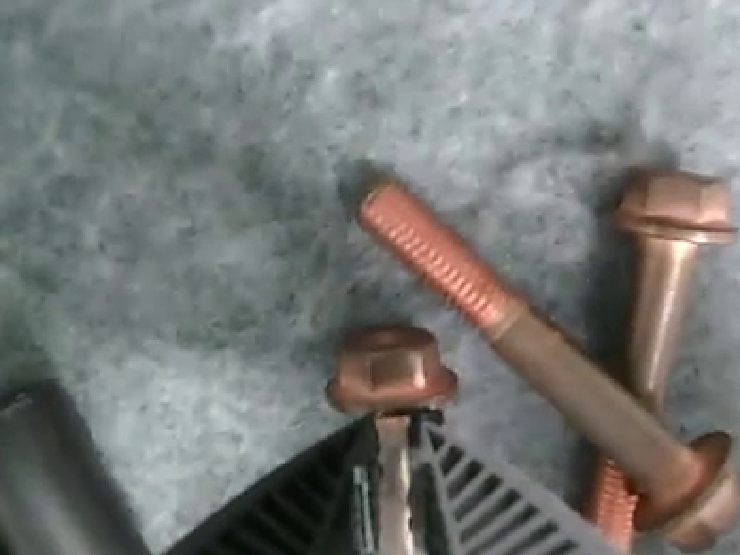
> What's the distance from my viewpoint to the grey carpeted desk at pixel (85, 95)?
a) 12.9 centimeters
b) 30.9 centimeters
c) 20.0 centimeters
a)
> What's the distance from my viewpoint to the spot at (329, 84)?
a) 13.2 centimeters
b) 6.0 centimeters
a)
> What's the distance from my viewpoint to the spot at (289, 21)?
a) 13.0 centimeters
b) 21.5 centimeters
a)
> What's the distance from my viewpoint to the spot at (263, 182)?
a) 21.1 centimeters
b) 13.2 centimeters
b)
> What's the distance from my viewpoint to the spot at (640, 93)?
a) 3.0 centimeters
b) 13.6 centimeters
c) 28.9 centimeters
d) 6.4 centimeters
b)
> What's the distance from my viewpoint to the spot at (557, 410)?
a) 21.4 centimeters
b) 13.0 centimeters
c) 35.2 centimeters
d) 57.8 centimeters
b)
